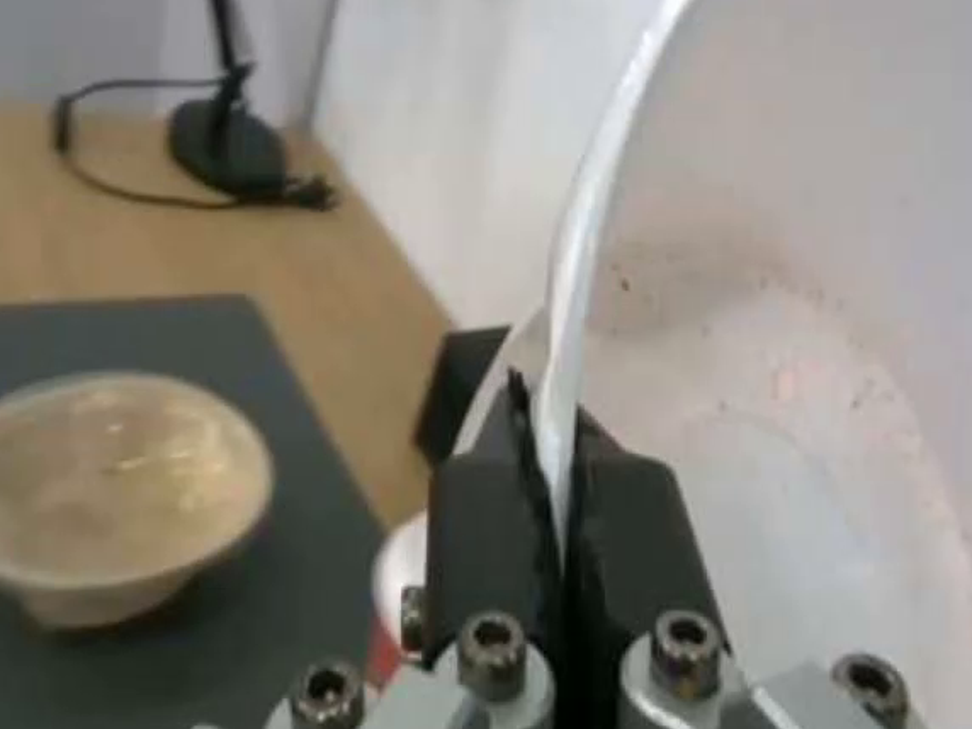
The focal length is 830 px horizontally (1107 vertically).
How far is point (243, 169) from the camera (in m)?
0.97
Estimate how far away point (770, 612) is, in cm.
19.7
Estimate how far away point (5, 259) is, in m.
0.76
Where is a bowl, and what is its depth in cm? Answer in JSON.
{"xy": [85, 493], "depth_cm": 57.8}
